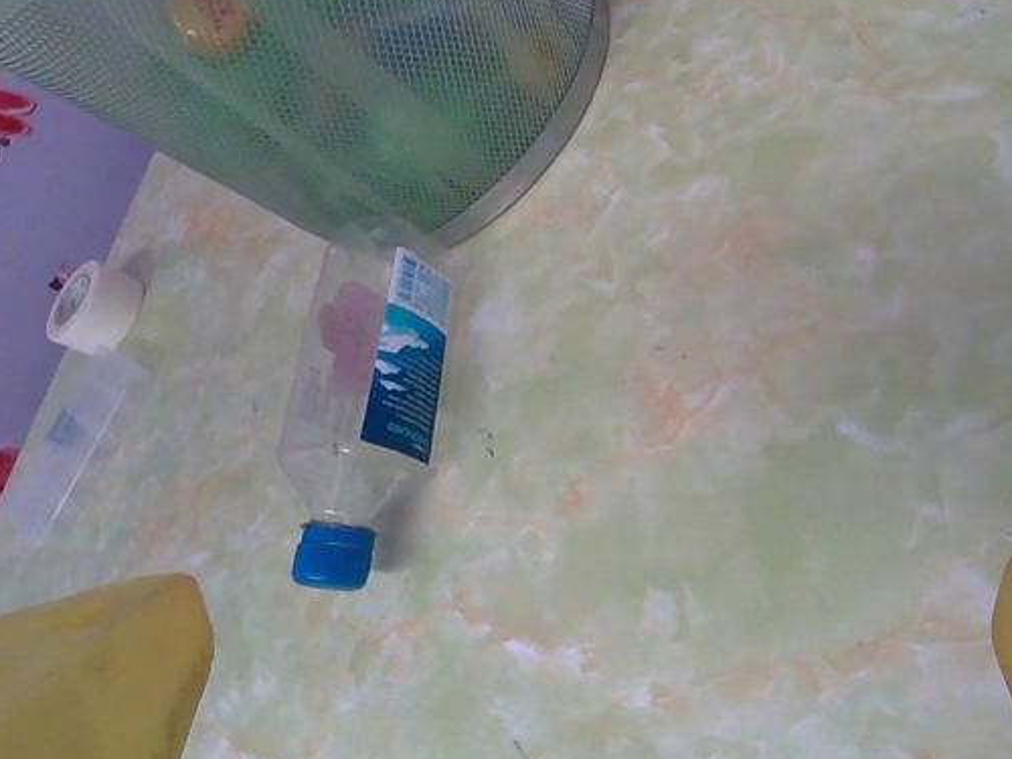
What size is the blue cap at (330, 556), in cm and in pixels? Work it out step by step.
Actual span ≈ 2.9 cm
Edge pixels: (296, 551), (370, 562)
Span in pixels = √((370 - 296)² + (562 - 551)²) = 75 px
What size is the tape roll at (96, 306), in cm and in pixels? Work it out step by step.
Actual span ≈ 6.3 cm
Edge pixels: (79, 349), (110, 270)
Span in pixels = √((110 - 79)² + (349 - 270)²) = 85 px
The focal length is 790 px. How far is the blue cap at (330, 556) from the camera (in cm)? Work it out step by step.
Depth = focal length × actual span / span in pixels = 790 × 2.9 / 75 = 30.5 cm
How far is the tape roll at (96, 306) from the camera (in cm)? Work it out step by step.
Depth = focal length × actual span / span in pixels = 790 × 6.3 / 85 = 58.6 cm
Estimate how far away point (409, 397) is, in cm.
33.8
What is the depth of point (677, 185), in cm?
34.1
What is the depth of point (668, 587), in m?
0.266
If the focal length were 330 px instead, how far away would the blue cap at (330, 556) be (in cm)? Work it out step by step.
Depth = focal length × actual span / span in pixels = 330 × 2.9 / 75 = 12.8 cm
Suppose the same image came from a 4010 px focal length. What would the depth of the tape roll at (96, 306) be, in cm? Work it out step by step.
Depth = focal length × actual span / span in pixels = 4010 × 6.3 / 85 = 297.2 cm
